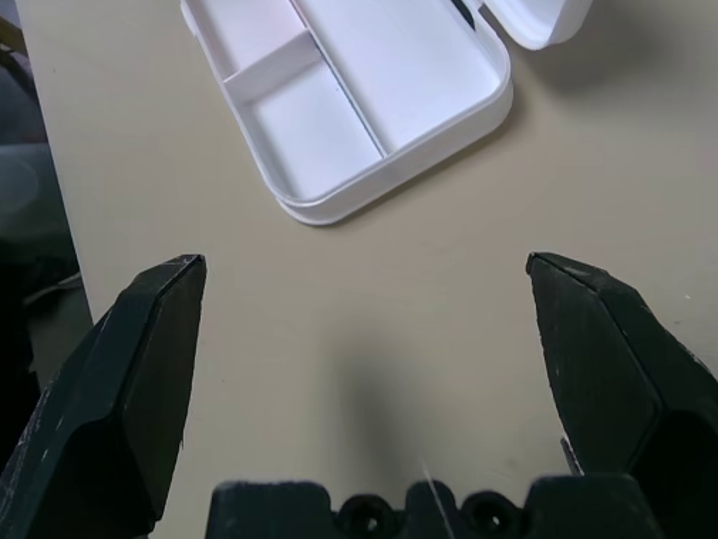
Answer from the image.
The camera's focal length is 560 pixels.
Compute the depth of pixel (455, 184) in camera coordinates.
A. 8.6 centimeters B. 17.8 centimeters
B. 17.8 centimeters
At what distance from the camera does pixel (110, 182) appear?
A. 20.9 centimeters B. 41.3 centimeters
A. 20.9 centimeters
What distance separates pixel (475, 0) from the camera?
A. 2.8 centimeters B. 18.0 centimeters C. 5.2 centimeters D. 9.7 centimeters
B. 18.0 centimeters
How much farther off is pixel (6, 216) than pixel (275, 461)?
A. 21.0 centimeters B. 29.6 centimeters
A. 21.0 centimeters
Tell me how far into the scene pixel (314, 492) sits, measured from the camera.
A. 3.0 centimeters B. 6.5 centimeters
B. 6.5 centimeters
Please compute the straight-line distance between pixel (275, 461) and pixel (6, 216).
A. 32.1 centimeters B. 68.7 centimeters
A. 32.1 centimeters
